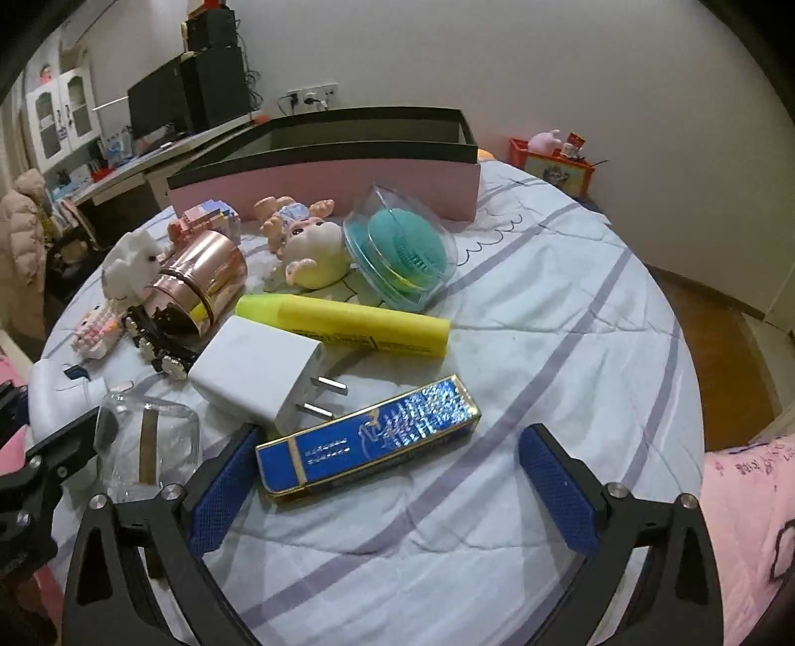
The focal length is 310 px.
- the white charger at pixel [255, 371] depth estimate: 0.11 meters
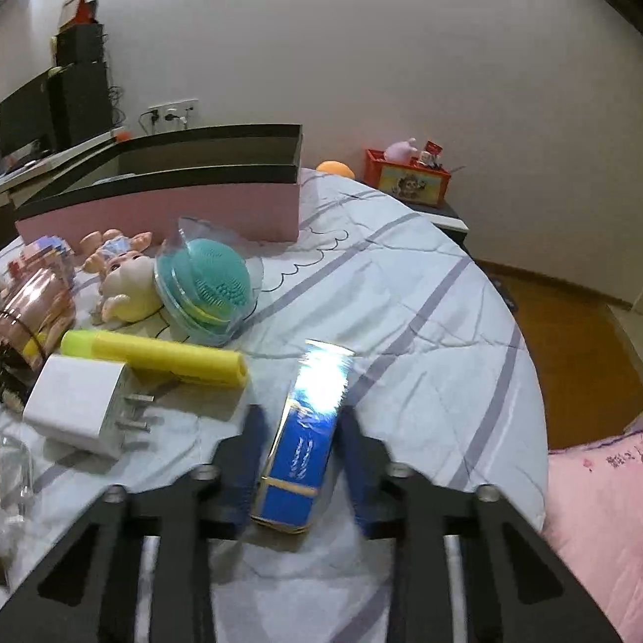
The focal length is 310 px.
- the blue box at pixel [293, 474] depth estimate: 0.09 meters
